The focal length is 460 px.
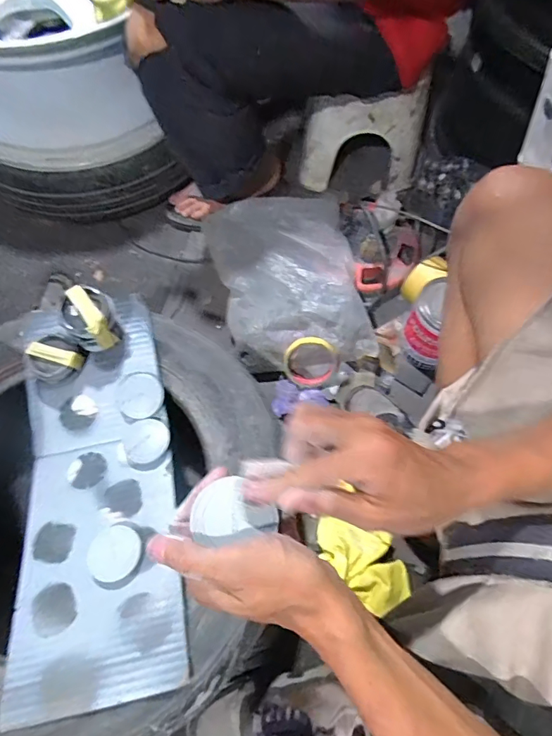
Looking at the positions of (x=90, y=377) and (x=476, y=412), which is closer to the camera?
(x=476, y=412)

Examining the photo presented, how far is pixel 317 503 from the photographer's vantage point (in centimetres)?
30.4

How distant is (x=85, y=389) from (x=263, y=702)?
1.464 feet

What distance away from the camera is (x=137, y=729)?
44.7cm

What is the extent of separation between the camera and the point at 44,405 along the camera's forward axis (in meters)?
0.604

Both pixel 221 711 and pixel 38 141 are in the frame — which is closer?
pixel 221 711

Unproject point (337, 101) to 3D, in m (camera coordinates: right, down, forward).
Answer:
(0.108, -0.468, 0.811)

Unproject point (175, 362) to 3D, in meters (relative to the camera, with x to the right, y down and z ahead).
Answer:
(-0.137, -0.007, 0.628)

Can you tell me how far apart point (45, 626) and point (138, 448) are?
0.206 m

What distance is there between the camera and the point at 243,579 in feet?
0.880

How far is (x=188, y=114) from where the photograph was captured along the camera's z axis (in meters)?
0.631

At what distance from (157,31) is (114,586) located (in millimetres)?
621

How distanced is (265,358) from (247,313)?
81mm

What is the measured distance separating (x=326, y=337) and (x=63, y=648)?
1.763 ft

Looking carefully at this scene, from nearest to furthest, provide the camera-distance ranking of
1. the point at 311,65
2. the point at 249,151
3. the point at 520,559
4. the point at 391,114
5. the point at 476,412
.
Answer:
the point at 520,559 < the point at 476,412 < the point at 311,65 < the point at 249,151 < the point at 391,114

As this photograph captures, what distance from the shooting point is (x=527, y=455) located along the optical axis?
1.108 ft

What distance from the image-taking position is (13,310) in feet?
2.790

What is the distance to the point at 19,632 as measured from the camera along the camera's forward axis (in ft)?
1.591

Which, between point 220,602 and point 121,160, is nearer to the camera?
point 220,602

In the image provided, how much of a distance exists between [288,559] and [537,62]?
79.7cm

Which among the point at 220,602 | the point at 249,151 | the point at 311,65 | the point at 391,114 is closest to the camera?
the point at 220,602

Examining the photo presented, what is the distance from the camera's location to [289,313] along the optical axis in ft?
2.492

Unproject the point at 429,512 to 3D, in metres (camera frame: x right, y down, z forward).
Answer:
(0.104, 0.098, 0.312)
